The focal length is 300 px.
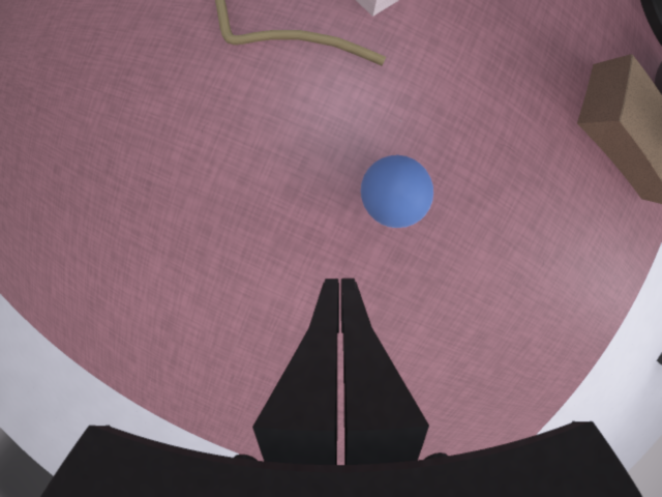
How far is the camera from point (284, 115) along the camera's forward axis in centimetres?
16.6

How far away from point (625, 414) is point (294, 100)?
102.75 inches

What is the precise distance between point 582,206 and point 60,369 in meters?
2.003

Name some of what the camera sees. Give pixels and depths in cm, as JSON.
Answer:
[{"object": "ball", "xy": [396, 191], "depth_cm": 13.9}, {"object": "box", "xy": [626, 122], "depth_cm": 11.3}]

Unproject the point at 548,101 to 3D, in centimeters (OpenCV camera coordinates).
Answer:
(15.4, -10.4, 15.5)

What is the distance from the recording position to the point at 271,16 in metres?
0.147

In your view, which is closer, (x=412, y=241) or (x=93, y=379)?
(x=412, y=241)

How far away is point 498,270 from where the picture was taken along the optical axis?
190mm

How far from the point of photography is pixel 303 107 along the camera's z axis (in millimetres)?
165

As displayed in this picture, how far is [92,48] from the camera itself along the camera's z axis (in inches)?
5.77

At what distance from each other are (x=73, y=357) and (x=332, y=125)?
35.2 cm

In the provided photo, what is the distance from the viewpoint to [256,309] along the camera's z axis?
202mm

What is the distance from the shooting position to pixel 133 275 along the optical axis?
19.8 centimetres

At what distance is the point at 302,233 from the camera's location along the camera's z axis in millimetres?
186

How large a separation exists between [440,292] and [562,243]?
4.31 inches

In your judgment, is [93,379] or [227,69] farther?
[93,379]

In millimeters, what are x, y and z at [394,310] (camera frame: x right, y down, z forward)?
(44, 42, 200)

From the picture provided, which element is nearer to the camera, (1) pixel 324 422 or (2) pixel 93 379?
(1) pixel 324 422
